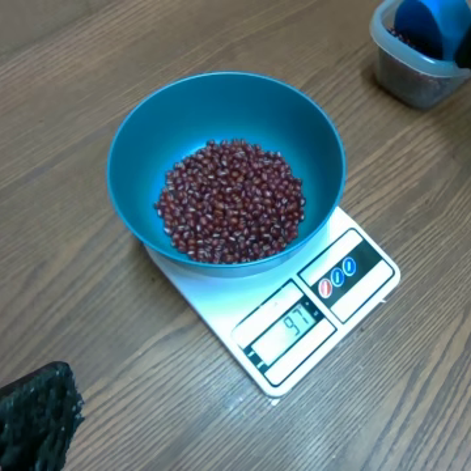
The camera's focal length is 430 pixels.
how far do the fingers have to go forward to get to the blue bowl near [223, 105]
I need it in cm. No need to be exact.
30 cm.
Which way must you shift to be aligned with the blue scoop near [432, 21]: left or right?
Right.
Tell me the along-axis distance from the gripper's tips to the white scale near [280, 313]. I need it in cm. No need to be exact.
21 cm.
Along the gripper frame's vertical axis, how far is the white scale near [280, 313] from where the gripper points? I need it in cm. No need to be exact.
13 cm down.
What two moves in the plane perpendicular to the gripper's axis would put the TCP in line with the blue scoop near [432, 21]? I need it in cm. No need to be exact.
14 cm right, 8 cm up.
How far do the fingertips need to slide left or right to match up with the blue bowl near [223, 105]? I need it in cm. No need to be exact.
5 cm left.
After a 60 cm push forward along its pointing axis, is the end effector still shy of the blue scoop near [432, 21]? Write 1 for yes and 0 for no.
0
